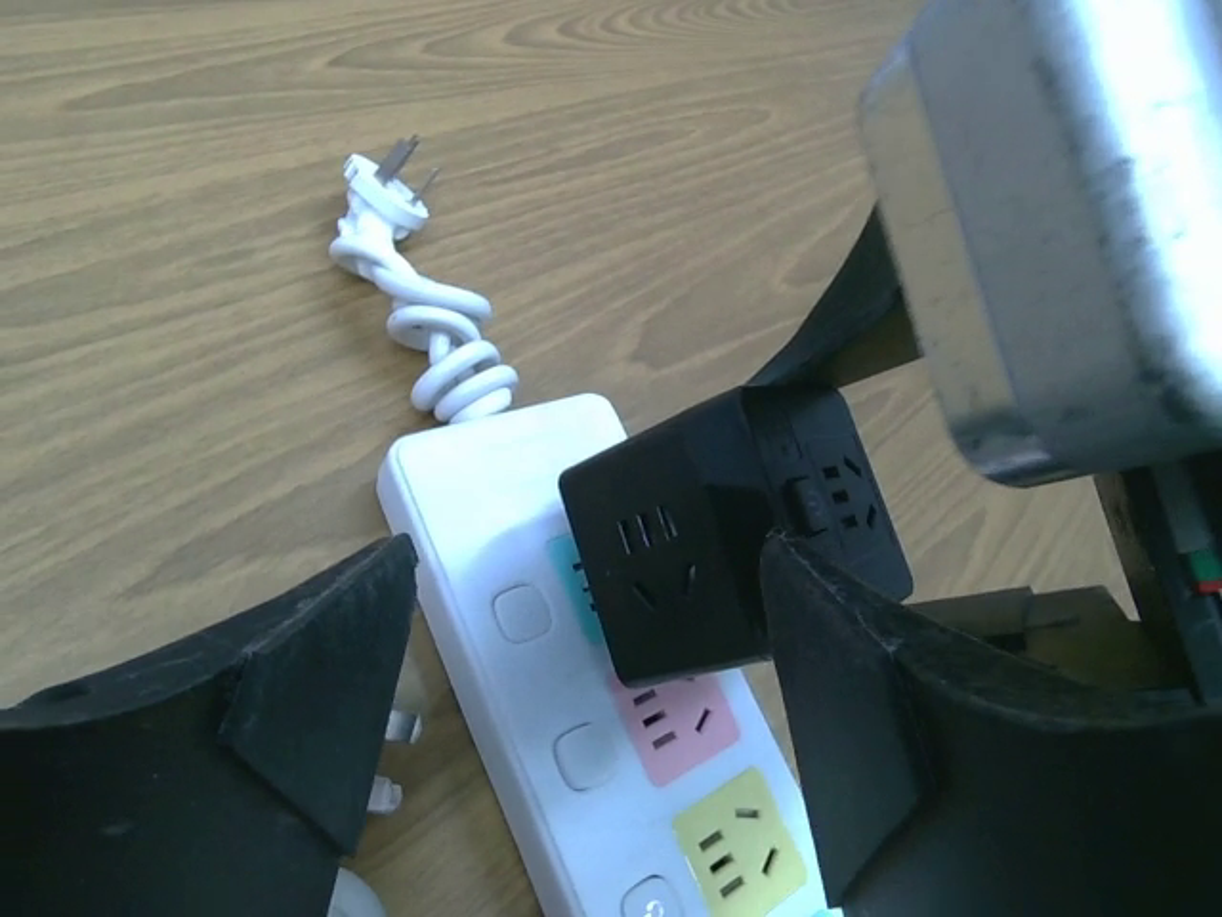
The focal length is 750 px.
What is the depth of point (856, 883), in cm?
9.5
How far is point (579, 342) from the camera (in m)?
0.295
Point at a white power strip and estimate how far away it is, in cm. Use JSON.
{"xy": [652, 803], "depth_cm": 20.1}
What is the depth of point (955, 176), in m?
0.060
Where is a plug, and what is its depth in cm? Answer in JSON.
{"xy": [673, 511], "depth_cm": 17.6}
